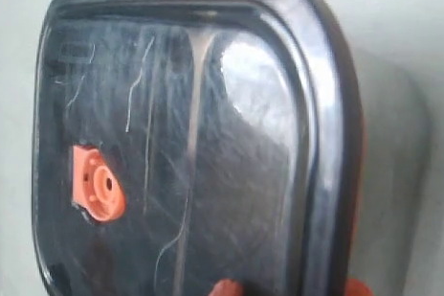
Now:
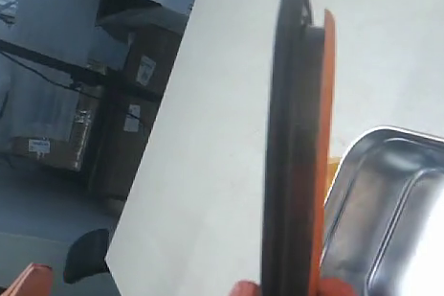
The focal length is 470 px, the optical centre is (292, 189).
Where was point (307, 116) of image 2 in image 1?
moved
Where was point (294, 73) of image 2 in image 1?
moved
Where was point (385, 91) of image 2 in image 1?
out of view
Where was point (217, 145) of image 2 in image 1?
out of view
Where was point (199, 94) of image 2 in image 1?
out of view
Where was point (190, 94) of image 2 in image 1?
out of view
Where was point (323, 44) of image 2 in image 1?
moved
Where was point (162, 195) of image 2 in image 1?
out of view
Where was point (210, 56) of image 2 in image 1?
out of view
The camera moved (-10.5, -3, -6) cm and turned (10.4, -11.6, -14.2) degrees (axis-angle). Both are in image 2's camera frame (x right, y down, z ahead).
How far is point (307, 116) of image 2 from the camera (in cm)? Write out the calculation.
In image 1: it moved, so can't triangulate
Estimated depth ≈ 9.2 cm
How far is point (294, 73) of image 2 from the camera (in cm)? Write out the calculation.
In image 1: it moved, so can't triangulate
Estimated depth ≈ 9.2 cm
